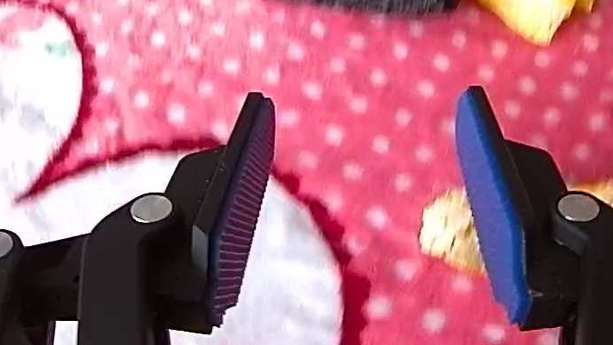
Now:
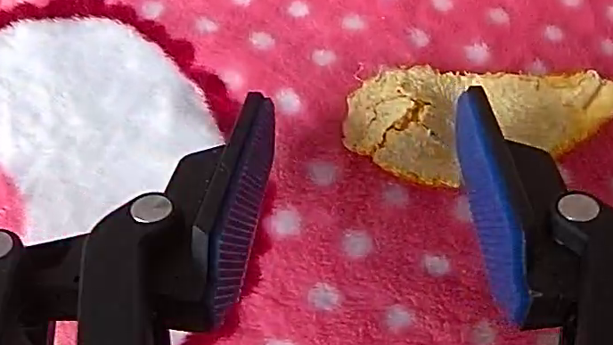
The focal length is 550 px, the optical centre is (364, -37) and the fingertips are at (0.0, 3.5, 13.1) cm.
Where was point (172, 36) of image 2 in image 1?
[280, 168]
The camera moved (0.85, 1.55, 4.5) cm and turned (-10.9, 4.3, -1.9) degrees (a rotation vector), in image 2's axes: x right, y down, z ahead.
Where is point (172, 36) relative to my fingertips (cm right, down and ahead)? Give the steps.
Same point in image 1: (280, 168)
Lens distortion: noticeable, but triangulation still works here
Without the rotation = (280, 168) rotated by (10.9, -4.3, 1.9) degrees = (238, 54)
Parallax in x = 238 - 172 = 66 px
Pixels from centre = 238 - 364 = -126 px
Depth = (focal length × move right - pixels from centre × move ahead) / parallax = (550 × 0.85 - (-126) × 4.5) / 66 = (467.5 - (-567)) / 66 = 1034.5 / 66 = 15.7 cm
Right of the camera ≈ -5.8 cm
Down from the camera ≈ 2.2 cm
Offset = (right, down, depth) - fingertips = (-5.8, 2.2, 15.7) - (0.0, 3.5, 13.1) = (-5.8, -1.3, 2.6) cm
Between the fingers? no
